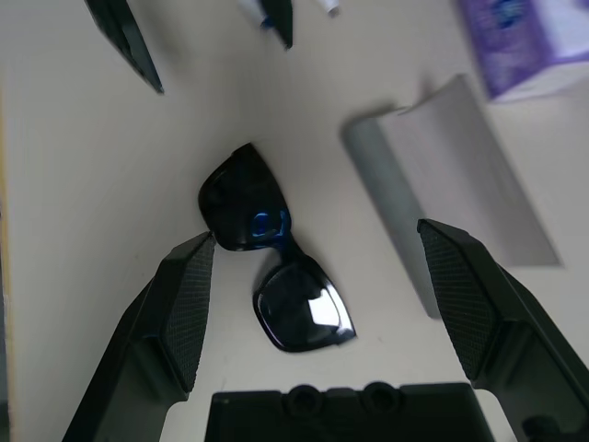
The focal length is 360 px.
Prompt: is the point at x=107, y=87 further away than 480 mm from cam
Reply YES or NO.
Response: NO

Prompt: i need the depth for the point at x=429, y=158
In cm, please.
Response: 30 cm

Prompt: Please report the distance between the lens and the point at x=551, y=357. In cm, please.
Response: 7 cm

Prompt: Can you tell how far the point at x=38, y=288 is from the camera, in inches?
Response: 8 in

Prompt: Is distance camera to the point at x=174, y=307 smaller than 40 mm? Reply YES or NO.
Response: NO

